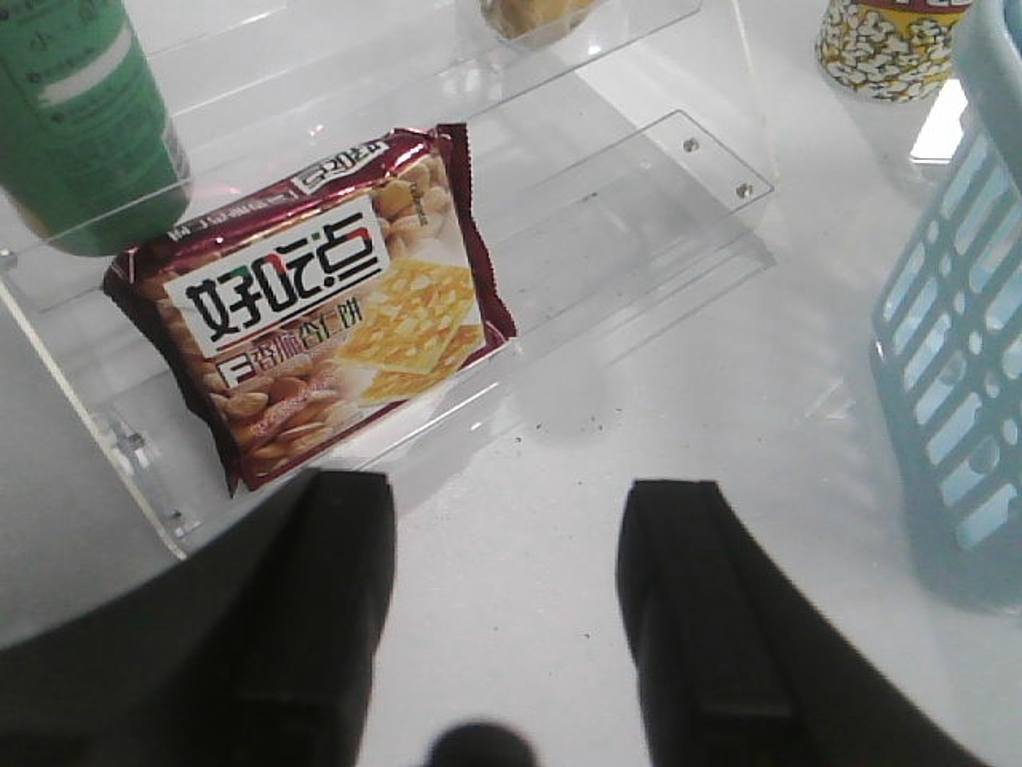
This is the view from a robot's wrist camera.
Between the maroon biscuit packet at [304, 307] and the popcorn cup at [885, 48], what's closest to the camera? the maroon biscuit packet
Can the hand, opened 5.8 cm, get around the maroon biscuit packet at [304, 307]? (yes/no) no
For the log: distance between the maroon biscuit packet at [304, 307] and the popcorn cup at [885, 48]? 39.8 cm
